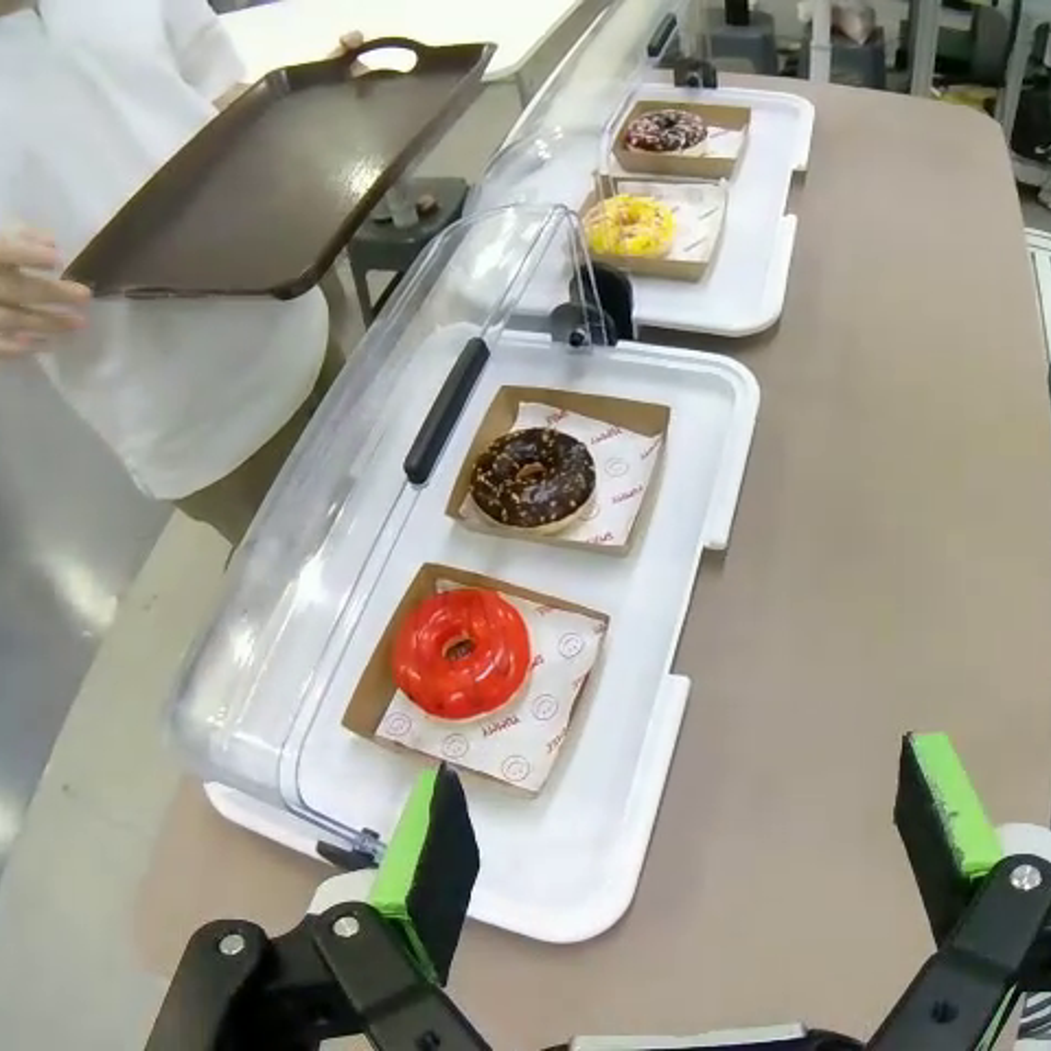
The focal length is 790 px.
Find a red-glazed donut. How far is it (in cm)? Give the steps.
Position in the image: (463, 655)
Edge pixels: (393, 654), (528, 654)
Size in pixels = 528 - 393 = 135 px
Real size ~ 9.0 cm
Distance = focal length * real size / size in pixels = 790 * 9.0 / 135 = 52.7 cm
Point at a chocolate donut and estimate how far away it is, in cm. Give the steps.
Position in the image: (535, 480)
Edge pixels: (471, 479), (594, 479)
Size in pixels = 594 - 471 = 123 px
Real size ~ 9.0 cm
Distance = focal length * real size / size in pixels = 790 * 9.0 / 123 = 57.8 cm
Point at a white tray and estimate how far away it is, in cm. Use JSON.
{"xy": [563, 852], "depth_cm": 45.4}
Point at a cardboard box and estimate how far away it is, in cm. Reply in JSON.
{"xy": [642, 417], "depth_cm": 61.2}
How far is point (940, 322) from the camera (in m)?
0.675
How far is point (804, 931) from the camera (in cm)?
42.7
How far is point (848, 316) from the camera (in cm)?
68.6
